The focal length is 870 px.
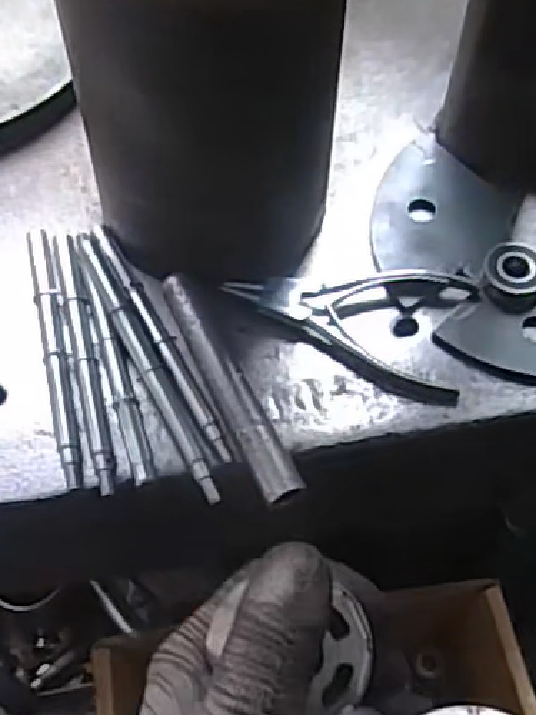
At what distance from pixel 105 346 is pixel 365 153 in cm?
20.8

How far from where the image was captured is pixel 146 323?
1.535 ft

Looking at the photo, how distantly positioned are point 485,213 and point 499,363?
0.325 feet

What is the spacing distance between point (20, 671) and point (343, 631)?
0.596m

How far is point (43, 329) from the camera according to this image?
0.468 m

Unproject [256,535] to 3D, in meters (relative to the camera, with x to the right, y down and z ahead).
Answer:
(-0.011, 0.168, 0.806)

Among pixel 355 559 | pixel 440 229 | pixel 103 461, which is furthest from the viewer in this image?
pixel 355 559

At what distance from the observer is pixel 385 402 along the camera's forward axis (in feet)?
1.504

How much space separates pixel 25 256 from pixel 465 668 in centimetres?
48.2

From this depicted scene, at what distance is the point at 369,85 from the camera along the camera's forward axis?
58.0 centimetres

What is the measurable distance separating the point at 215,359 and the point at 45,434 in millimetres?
97

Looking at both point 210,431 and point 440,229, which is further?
point 440,229

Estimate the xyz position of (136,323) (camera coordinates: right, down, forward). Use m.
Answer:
(-0.071, -0.017, 0.465)

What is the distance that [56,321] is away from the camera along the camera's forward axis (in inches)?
18.58

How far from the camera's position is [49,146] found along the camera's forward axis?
0.556 meters

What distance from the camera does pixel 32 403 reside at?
452mm

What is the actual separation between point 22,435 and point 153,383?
74 mm

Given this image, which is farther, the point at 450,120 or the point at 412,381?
the point at 450,120

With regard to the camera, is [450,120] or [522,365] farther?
[450,120]

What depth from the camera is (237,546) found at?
31.89 inches

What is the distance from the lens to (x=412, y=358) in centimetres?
47.2

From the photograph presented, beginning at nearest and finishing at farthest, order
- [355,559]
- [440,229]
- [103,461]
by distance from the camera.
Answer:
[103,461] → [440,229] → [355,559]

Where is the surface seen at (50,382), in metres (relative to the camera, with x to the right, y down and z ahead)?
(-0.114, 0.013, 0.451)
